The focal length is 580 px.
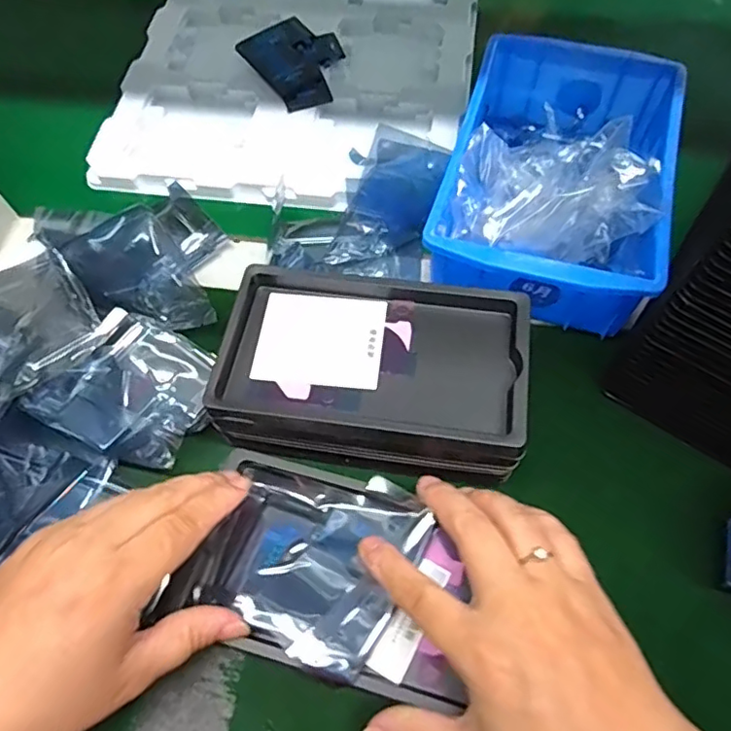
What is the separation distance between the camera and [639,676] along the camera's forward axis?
0.225m

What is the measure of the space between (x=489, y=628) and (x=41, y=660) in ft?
0.545

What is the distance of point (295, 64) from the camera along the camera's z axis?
1.536ft

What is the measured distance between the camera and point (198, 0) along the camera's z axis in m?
0.529

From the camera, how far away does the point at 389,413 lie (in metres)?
0.292

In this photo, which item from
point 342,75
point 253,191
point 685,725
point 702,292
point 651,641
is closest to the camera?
point 685,725

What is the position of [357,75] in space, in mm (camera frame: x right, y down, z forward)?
(-7, -244, 488)

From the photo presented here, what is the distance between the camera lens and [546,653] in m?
0.220

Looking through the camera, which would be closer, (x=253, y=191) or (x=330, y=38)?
(x=253, y=191)

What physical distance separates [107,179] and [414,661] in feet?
1.283

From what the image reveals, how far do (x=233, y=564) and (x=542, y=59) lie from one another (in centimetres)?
39.1

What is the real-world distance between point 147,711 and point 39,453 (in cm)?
15.7

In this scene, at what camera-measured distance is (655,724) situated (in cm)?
21.1

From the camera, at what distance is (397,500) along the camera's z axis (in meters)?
0.298

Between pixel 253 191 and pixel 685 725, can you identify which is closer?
pixel 685 725

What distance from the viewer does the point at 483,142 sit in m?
0.356

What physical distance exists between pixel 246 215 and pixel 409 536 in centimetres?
27.4

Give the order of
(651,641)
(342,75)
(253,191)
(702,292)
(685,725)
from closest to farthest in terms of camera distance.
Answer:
(685,725)
(702,292)
(651,641)
(253,191)
(342,75)

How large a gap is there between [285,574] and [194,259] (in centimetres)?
22.1

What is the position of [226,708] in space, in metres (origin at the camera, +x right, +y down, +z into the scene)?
(-0.067, 0.167, 0.281)

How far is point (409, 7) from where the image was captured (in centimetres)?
51.9

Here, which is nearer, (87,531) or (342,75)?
(87,531)

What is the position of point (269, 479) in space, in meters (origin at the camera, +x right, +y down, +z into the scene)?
(-0.052, 0.062, 0.314)
